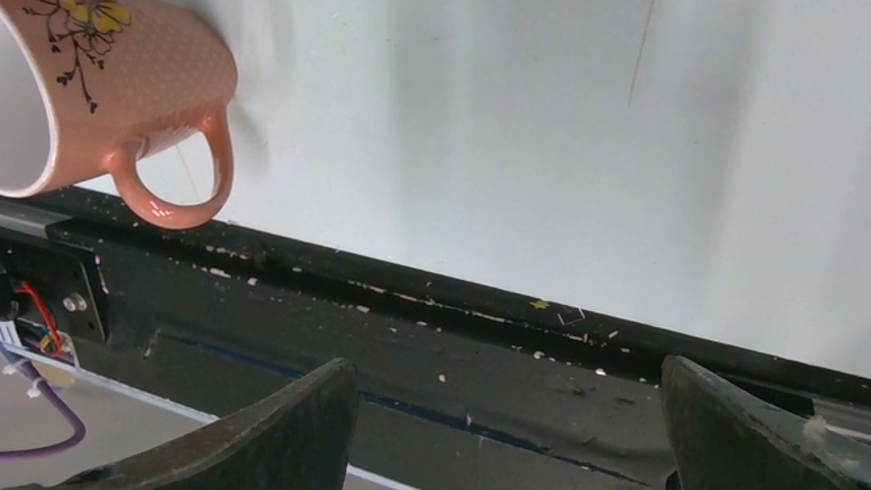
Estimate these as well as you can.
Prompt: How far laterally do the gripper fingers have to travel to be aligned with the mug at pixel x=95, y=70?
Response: 153 mm left

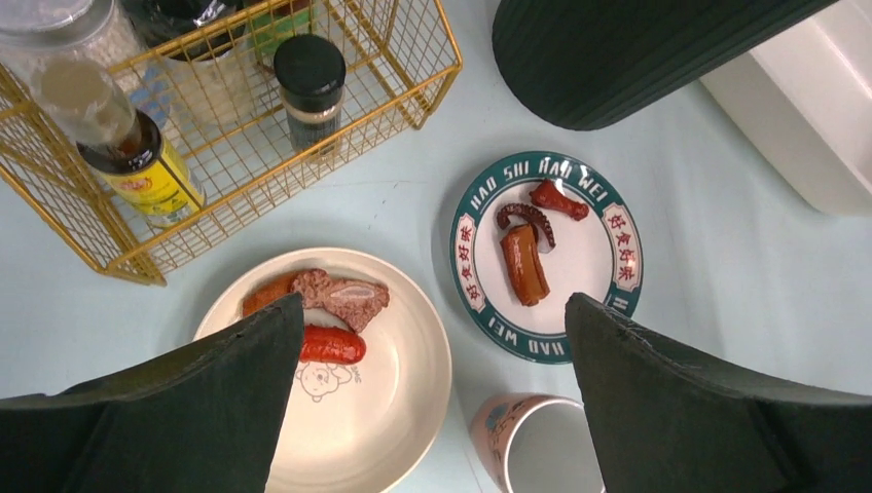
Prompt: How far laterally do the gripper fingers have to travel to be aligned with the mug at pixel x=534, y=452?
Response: 80 mm right

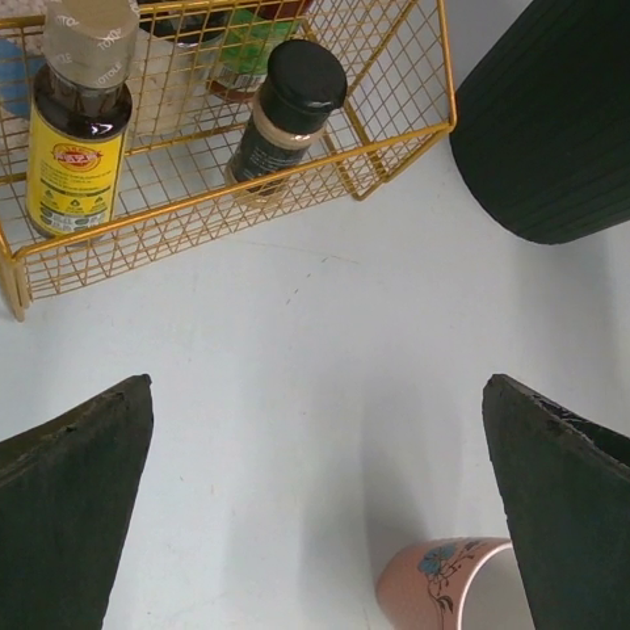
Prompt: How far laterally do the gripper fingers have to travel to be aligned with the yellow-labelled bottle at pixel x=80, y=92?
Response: 85 mm left

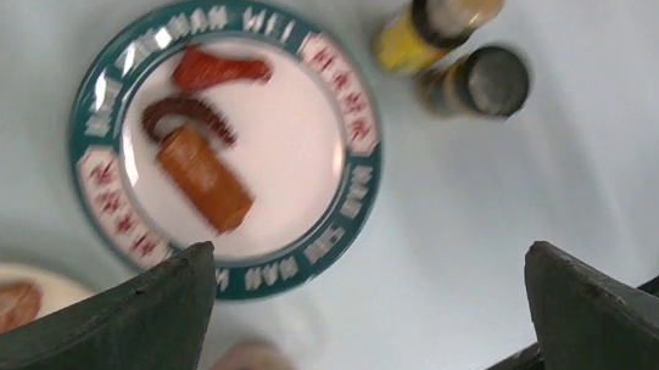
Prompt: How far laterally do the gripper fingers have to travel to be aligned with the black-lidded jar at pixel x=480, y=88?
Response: 59 mm right

